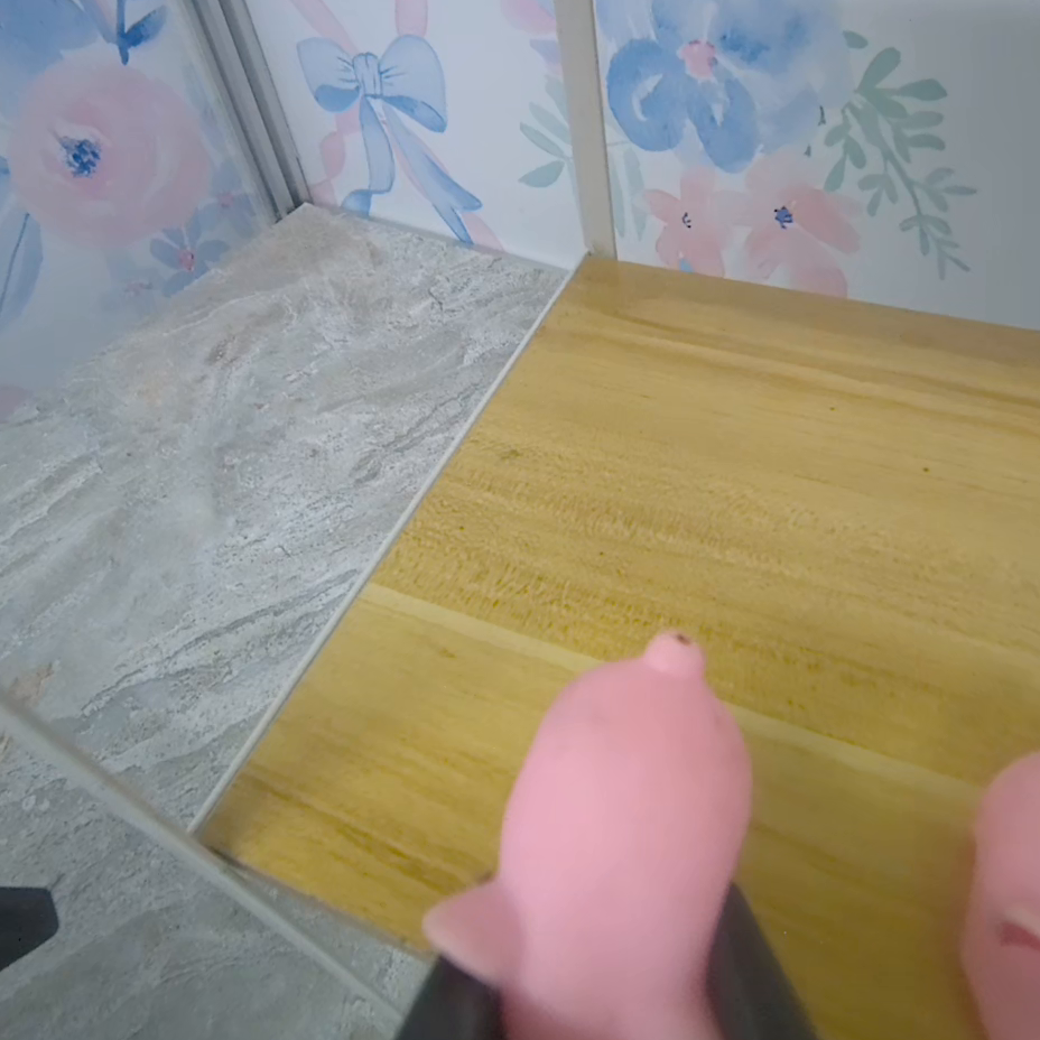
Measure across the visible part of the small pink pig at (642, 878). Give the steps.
Real span ≈ 3.3 cm
Edge pixels: (468, 971), (749, 822)
Span in the image = √((749 − 468)² + (971 − 822)²) = 318 px
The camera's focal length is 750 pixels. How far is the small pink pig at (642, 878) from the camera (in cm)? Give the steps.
Distance from the camera = focal length × real span ÷ span in the image = 750 × 3.3 ÷ 318 = 7.8 cm
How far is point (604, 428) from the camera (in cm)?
20.6
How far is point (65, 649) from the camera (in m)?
0.37
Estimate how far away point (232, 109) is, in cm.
62.1
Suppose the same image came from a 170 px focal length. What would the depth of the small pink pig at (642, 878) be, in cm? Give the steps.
Distance from the camera = focal length × real span ÷ span in the image = 170 × 3.3 ÷ 318 = 1.8 cm
